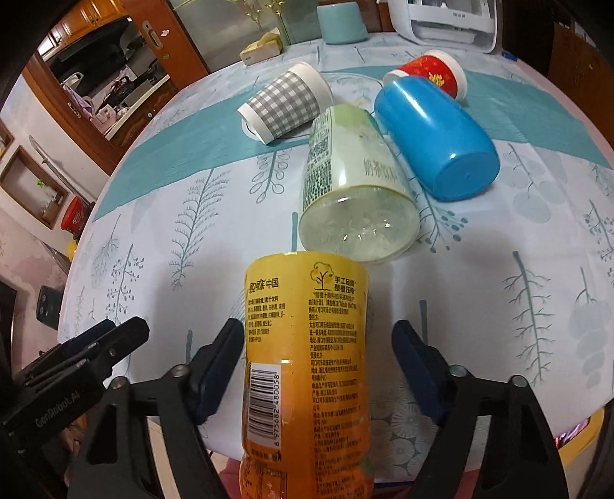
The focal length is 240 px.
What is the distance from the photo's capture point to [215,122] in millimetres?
331

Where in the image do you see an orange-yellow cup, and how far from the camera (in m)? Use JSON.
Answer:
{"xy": [307, 357], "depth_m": 0.088}

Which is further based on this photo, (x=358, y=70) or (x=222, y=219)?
(x=358, y=70)

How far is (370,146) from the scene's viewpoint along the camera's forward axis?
0.406ft

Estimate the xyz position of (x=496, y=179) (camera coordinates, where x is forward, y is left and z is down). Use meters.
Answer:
(0.165, -0.171, -0.080)

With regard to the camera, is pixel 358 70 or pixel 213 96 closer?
pixel 358 70

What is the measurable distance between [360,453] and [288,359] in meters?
0.057

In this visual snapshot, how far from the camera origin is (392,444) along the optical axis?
0.361ft

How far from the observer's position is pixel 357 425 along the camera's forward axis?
85mm

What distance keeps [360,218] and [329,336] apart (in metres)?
0.066

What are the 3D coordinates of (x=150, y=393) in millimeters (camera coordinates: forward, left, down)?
(58, 58, 45)

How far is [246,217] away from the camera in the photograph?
0.690 ft

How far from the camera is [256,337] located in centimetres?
9.6

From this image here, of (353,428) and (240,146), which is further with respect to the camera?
(240,146)

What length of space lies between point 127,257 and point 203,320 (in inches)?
7.39

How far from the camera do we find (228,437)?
13.3cm

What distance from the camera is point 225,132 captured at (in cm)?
30.3

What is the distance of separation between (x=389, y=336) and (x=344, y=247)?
6.4 cm
